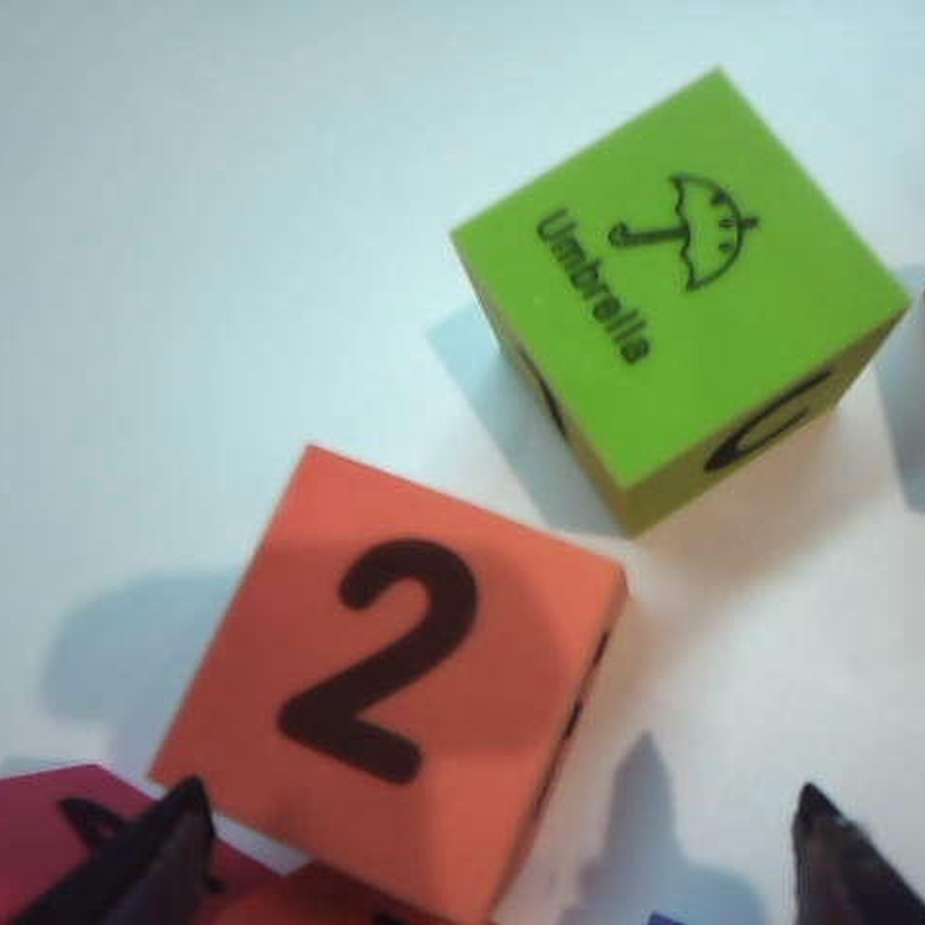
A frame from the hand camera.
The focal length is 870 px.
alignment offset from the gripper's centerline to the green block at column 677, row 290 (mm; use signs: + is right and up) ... [23, 39]
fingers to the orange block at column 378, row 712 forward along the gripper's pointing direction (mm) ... 21
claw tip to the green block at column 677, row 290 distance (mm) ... 77
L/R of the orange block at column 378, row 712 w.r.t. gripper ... left
